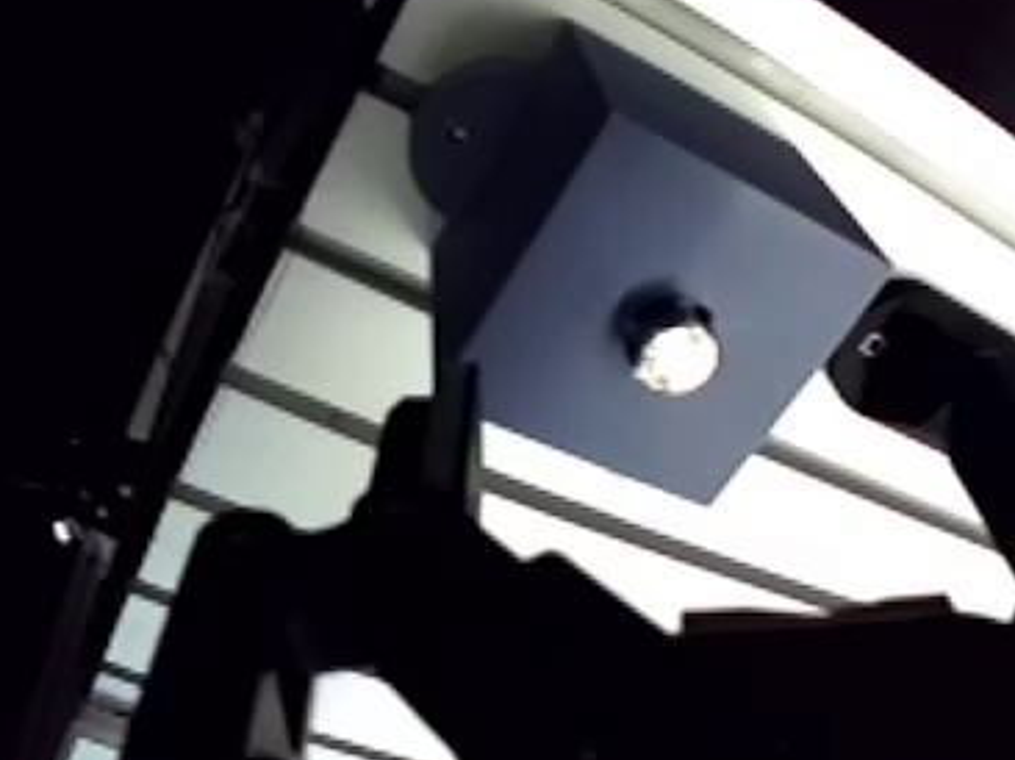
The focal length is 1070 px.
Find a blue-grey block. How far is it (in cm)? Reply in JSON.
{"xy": [642, 195], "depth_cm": 21.1}
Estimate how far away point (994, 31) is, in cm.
125.0
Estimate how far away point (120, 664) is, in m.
0.36
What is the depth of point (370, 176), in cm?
27.9
